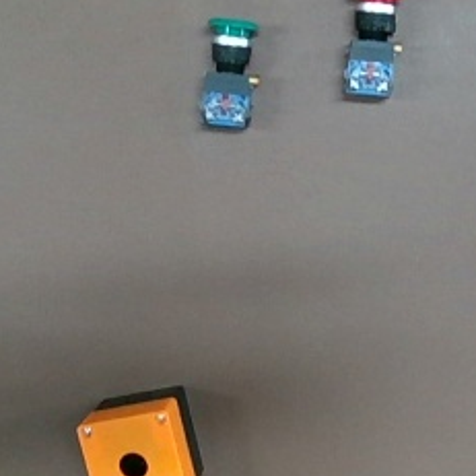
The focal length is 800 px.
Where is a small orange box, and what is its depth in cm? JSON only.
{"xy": [137, 442], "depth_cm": 60.0}
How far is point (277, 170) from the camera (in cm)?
62.0
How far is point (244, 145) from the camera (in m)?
0.62
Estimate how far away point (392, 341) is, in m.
0.64
